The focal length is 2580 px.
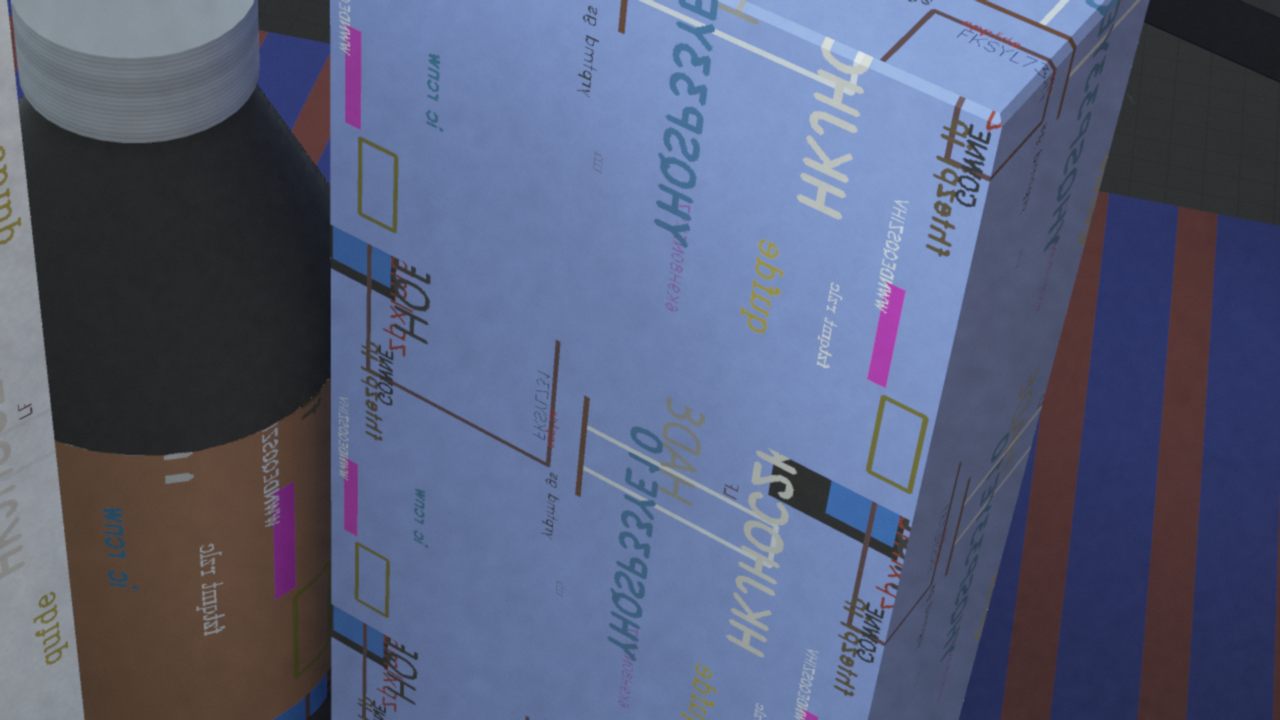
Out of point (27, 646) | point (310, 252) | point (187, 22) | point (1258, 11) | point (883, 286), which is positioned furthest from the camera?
point (1258, 11)

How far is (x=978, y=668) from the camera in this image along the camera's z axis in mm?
430

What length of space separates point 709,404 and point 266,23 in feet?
4.76

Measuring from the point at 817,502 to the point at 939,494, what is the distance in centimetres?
1.4

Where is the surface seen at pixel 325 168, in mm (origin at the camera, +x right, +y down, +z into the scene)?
(-62, -38, 510)

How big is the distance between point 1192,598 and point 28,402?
0.790 feet

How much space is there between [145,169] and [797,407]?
0.09m

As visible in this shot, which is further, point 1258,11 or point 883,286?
point 1258,11

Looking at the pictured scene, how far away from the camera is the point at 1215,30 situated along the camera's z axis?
399 millimetres

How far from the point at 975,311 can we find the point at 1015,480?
5.9 centimetres

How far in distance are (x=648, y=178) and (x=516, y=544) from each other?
7.0 cm

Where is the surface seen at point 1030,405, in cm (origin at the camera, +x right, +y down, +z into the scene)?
(4.8, 0.6, 31.4)

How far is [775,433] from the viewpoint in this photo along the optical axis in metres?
0.29

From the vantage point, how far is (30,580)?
28.6cm

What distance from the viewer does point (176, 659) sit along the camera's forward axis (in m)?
0.37

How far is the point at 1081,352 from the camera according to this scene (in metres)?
0.49

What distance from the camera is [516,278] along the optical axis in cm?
30.3

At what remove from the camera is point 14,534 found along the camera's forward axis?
0.28 m

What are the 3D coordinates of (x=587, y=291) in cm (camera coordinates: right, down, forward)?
(-0.6, -0.8, 29.7)

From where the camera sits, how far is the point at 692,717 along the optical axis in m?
0.33

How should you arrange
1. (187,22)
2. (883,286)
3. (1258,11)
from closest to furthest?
(883,286), (187,22), (1258,11)

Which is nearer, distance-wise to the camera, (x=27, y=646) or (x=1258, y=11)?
(x=27, y=646)
